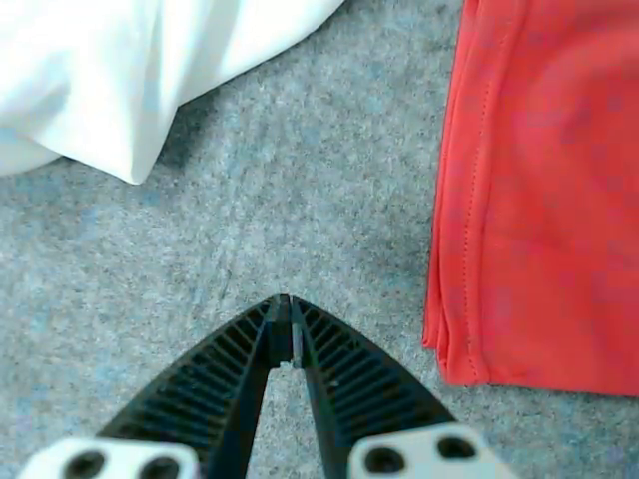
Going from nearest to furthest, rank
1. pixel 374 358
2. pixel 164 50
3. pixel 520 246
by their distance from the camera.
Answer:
pixel 374 358
pixel 164 50
pixel 520 246

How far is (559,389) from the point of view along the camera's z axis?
185 millimetres

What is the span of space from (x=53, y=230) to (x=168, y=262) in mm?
51

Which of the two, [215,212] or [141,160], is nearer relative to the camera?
[141,160]

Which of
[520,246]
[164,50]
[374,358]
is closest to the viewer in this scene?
[374,358]

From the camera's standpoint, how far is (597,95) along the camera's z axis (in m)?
0.170

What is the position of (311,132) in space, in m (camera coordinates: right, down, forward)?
(0.001, -0.041, 0.181)

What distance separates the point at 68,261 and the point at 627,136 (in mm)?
228

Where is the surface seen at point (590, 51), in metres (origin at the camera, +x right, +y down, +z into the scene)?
(0.105, -0.068, 0.169)

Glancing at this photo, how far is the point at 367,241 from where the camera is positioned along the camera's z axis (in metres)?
0.184

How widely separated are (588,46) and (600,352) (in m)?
0.118

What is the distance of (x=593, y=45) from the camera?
168 mm

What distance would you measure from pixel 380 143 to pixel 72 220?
0.132 meters

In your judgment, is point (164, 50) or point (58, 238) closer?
point (164, 50)

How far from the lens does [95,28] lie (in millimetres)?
142

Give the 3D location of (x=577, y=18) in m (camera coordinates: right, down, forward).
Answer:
(0.099, -0.080, 0.167)

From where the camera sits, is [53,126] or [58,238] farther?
[58,238]

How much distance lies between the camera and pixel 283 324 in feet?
0.399

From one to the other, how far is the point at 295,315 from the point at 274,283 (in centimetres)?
6.5

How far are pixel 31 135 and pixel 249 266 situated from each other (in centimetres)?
9.1

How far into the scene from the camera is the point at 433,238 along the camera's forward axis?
0.181 metres

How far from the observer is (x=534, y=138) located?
17.3 cm

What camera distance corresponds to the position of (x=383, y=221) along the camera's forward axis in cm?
18.3
